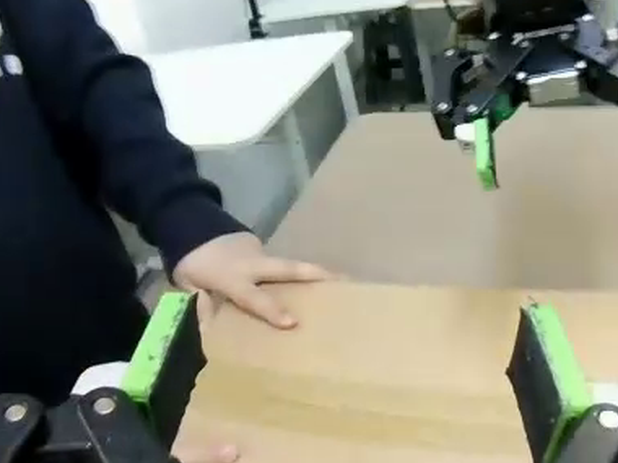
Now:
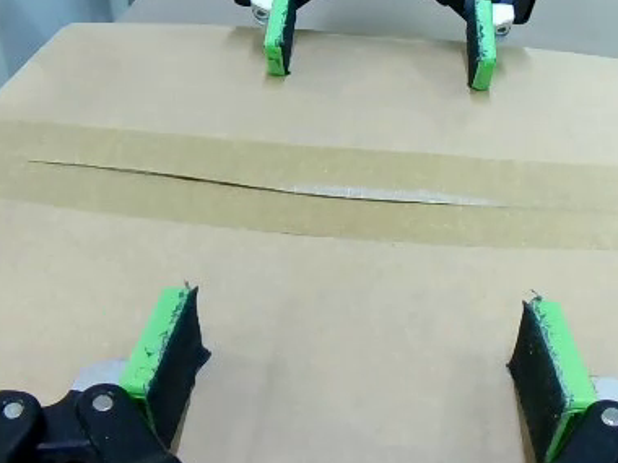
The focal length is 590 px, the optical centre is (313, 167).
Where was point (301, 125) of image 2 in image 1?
[376, 381]
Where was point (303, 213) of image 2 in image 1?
[365, 440]
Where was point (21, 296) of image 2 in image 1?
out of view
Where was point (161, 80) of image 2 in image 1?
[303, 341]
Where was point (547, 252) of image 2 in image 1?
out of view
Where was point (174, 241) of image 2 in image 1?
[302, 452]
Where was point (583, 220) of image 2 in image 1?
[514, 449]
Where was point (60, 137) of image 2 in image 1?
[246, 381]
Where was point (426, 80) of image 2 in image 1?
[461, 340]
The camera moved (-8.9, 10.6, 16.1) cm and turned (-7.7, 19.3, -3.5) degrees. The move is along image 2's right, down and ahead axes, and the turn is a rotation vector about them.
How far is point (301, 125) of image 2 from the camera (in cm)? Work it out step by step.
Same point in image 1: (376, 381)
Lens distortion: too large to triangulate
Depth ≈ 22.1 cm
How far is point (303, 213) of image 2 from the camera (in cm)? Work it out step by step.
Same point in image 1: (365, 440)
Lens distortion: too large to triangulate
Depth ≈ 18.4 cm
